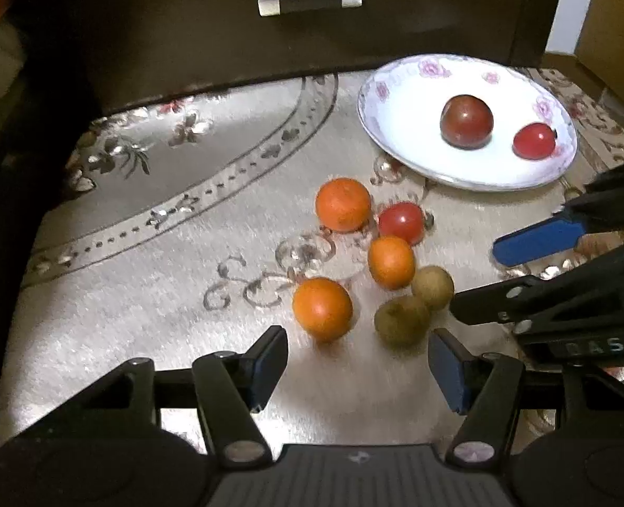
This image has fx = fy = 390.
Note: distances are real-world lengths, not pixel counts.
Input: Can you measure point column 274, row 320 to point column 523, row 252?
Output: 14.4cm
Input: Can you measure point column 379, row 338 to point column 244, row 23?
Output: 29.0cm
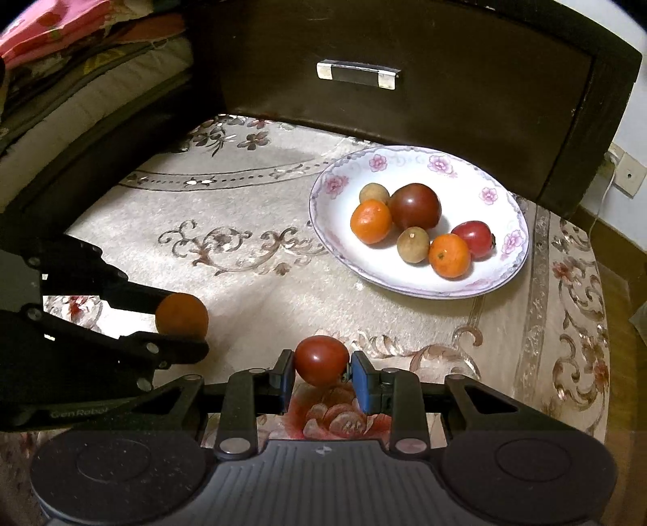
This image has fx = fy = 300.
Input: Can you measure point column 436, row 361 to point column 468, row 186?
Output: 17.6cm
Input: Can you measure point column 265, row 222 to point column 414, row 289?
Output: 15.0cm
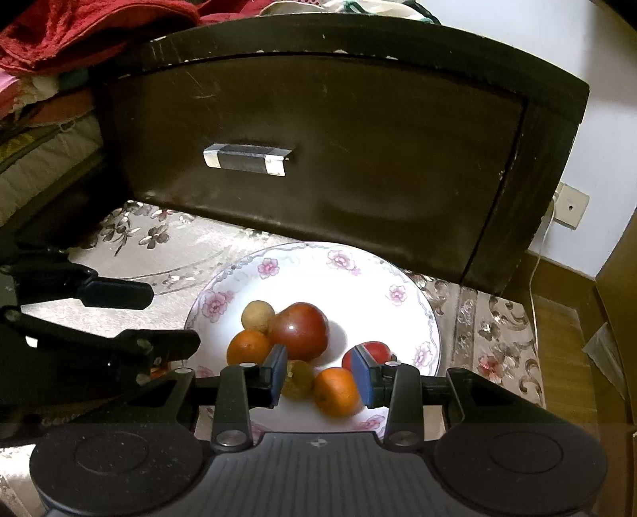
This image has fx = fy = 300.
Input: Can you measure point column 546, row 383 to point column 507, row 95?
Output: 59.2cm
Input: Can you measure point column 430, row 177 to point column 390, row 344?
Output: 13.7cm
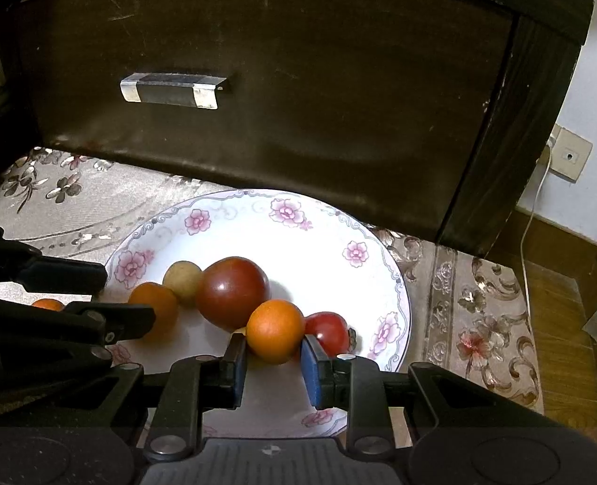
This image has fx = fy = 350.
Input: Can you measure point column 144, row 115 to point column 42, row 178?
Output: 15.2cm
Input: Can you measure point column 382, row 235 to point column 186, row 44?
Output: 20.8cm
